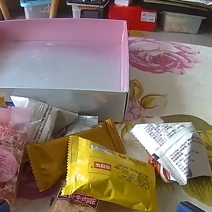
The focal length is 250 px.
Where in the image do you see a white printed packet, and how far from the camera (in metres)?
(177,150), 0.227 metres

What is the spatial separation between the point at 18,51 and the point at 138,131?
0.27 meters

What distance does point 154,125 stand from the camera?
25.0 cm

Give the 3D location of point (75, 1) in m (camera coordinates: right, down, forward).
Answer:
(-0.141, -0.507, 1.141)

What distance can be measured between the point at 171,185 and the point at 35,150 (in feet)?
0.46

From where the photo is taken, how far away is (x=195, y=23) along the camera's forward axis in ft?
4.01

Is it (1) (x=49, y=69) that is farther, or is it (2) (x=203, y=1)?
(2) (x=203, y=1)

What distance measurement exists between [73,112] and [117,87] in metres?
0.09

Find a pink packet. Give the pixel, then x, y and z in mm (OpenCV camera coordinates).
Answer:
[1,164], at (-88, 47, 196)

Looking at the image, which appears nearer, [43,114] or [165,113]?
[43,114]

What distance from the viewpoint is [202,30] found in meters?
1.31

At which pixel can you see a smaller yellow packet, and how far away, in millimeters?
(112, 174), 204 millimeters

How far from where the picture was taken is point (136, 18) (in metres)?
1.18

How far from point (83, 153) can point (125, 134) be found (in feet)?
0.28

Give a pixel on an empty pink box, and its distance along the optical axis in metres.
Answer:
[125, 61], 0.323 metres

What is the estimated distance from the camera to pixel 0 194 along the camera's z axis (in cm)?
19.1

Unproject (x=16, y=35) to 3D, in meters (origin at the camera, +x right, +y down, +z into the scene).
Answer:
(-0.162, -0.134, 0.435)

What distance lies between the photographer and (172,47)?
459 millimetres

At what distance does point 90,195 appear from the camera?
19.9 centimetres

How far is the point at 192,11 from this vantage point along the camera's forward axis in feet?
3.79

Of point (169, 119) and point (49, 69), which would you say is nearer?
point (169, 119)
